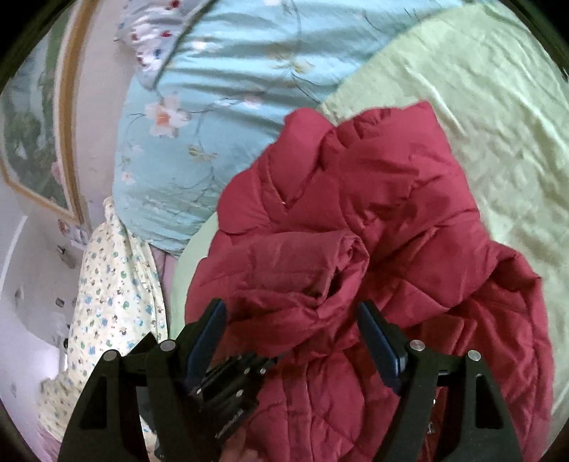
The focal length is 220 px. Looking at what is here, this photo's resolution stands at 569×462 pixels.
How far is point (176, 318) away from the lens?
25.15 inches

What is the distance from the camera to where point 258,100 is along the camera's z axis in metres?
0.315

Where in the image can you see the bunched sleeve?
(295,263)

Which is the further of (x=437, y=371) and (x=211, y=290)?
(x=211, y=290)

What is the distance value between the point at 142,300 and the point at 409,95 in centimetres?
83.3

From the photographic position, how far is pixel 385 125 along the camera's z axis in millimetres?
149

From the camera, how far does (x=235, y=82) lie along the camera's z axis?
0.283 meters

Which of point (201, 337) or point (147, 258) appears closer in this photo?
point (201, 337)

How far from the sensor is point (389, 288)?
0.141m

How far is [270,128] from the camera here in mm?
367

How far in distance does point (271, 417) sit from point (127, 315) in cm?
58.8

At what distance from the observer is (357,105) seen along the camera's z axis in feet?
0.841

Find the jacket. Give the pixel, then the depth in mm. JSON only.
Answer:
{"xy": [391, 199], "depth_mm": 146}

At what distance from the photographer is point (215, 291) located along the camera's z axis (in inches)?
6.01

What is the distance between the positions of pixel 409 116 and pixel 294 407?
29.8 centimetres

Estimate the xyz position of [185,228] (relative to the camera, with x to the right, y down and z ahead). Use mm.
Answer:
(-326, -45, 641)

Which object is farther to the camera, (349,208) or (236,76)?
(236,76)

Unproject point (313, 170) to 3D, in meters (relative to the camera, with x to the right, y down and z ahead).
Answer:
(0.033, -0.094, 0.270)

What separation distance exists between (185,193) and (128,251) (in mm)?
369
